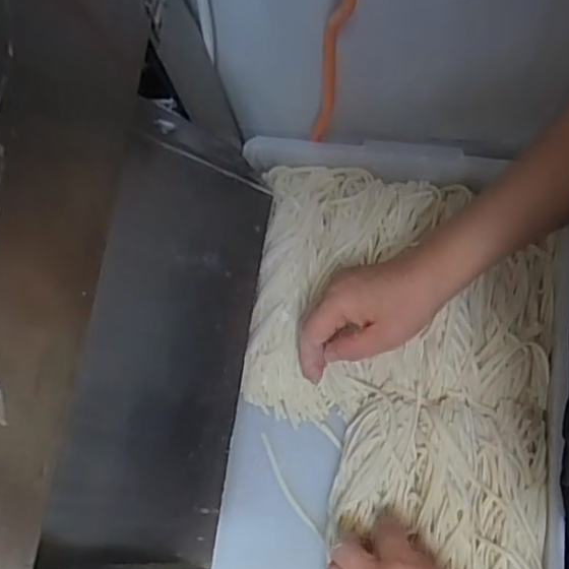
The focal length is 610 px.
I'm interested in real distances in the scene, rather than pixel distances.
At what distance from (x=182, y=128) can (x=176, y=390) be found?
17.2cm

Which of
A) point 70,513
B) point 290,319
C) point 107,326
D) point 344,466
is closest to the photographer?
point 70,513

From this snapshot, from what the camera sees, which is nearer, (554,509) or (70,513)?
(70,513)

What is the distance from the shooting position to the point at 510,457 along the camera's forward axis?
434mm

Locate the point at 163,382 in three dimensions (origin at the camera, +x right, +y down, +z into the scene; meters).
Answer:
(-0.078, 0.068, 0.422)

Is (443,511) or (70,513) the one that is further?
(443,511)

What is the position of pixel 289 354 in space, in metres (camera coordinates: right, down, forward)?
(0.006, 0.058, 0.504)

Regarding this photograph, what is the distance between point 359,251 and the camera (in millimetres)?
521

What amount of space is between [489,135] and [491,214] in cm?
19.1

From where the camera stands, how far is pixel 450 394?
471 millimetres

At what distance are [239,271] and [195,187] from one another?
6.5cm

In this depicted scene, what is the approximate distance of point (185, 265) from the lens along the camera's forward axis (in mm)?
451

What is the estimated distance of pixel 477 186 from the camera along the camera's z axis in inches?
21.21

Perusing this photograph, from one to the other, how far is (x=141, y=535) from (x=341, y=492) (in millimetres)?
148

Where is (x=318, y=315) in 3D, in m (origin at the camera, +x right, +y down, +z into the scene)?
(0.024, 0.022, 0.414)

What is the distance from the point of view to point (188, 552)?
15.66 inches

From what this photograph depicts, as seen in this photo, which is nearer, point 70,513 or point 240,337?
point 70,513

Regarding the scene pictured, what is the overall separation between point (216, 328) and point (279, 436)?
111 mm

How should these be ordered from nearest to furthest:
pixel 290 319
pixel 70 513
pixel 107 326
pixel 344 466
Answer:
1. pixel 70 513
2. pixel 107 326
3. pixel 344 466
4. pixel 290 319

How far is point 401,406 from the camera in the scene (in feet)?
1.525

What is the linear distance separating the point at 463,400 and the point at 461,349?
0.042 metres

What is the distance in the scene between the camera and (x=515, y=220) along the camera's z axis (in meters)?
0.385

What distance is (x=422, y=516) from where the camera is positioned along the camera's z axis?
0.433m
